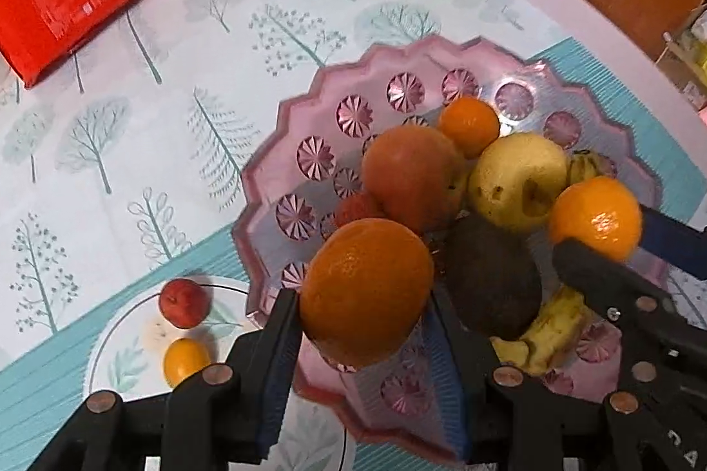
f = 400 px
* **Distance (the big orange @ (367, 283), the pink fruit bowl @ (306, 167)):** 161 millimetres
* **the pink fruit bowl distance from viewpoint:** 253 millimetres
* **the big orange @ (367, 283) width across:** 35 millimetres
